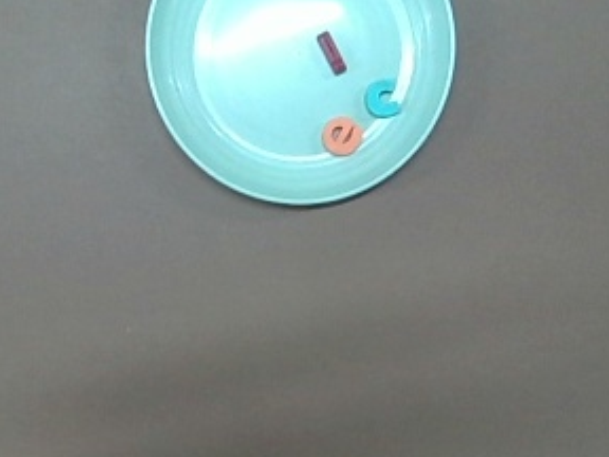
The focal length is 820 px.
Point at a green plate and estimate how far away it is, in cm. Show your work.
Position in the image: (231, 79)
Edge pixels: (144, 46), (455, 46)
Apparent span = 455 - 144 = 311 px
True span ≈ 19.8 cm
Distance from the camera = focal length · true span / apparent span = 820 · 19.8 / 311 = 52.2 cm
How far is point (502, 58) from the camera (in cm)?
54.9
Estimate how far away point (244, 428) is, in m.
0.581
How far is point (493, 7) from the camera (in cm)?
54.4
